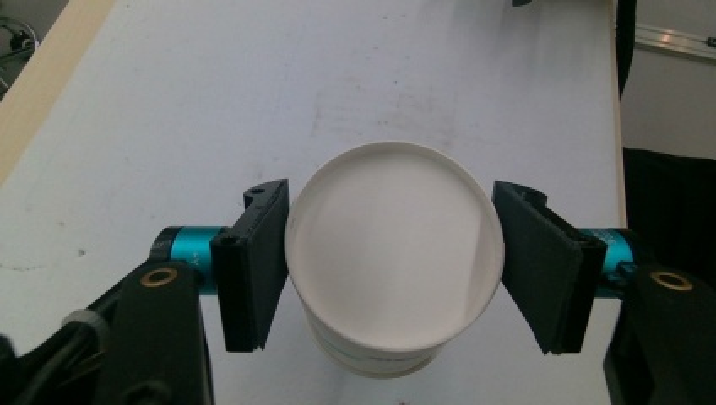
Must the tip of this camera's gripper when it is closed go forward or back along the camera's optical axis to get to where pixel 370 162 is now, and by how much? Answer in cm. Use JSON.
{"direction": "back", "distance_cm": 2.4}

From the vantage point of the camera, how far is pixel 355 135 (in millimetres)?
319

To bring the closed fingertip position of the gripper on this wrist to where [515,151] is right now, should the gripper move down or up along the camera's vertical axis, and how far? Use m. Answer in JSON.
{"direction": "up", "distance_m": 0.052}

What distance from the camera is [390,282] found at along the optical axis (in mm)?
80

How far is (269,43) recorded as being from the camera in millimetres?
358

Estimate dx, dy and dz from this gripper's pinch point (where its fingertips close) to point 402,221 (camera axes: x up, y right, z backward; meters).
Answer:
(0.003, 0.001, 0.028)

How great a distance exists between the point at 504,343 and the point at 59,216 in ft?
1.170

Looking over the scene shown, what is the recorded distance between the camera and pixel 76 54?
364 millimetres

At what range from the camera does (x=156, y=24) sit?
36.8 centimetres

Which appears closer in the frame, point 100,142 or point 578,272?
point 578,272

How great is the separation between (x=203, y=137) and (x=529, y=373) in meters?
0.315

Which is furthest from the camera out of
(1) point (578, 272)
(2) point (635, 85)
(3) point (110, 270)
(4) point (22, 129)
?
(2) point (635, 85)

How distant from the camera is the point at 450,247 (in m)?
0.083

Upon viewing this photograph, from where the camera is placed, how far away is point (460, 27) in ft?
1.199

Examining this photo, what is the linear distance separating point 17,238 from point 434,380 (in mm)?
336

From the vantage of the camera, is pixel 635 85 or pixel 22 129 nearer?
pixel 22 129

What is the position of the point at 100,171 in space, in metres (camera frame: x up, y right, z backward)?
(0.027, -0.218, -0.308)

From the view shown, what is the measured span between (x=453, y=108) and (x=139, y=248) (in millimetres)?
287

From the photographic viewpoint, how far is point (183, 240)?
0.080 meters

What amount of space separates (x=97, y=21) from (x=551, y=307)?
480mm

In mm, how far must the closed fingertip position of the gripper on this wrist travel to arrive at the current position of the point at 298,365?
182

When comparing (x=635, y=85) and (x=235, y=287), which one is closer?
(x=235, y=287)

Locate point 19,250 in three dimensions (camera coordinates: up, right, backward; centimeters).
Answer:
(-3.7, -26.4, -28.3)

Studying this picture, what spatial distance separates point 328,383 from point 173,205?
184 millimetres

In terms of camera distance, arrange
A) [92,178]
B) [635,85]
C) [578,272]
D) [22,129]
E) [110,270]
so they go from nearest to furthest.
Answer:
[578,272], [110,270], [92,178], [22,129], [635,85]

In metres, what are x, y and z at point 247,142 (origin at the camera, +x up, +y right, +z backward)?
(0.052, -0.096, -0.317)

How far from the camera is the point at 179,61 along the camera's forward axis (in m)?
0.350
